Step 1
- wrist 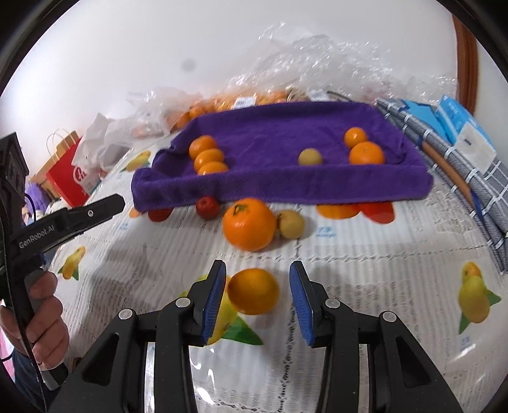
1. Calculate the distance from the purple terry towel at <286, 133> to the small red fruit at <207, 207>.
The purple terry towel at <286, 133> and the small red fruit at <207, 207> sit about 17.8 cm from each other.
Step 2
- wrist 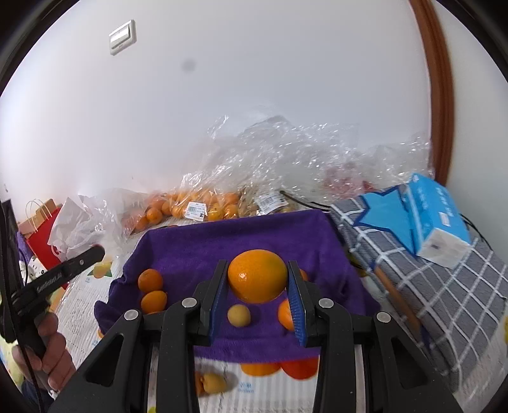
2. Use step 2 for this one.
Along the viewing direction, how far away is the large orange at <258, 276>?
In camera coordinates, the large orange at <258, 276> has a depth of 10.1 cm.
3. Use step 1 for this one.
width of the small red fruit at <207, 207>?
Edge to edge, the small red fruit at <207, 207> spans 2.5 cm.
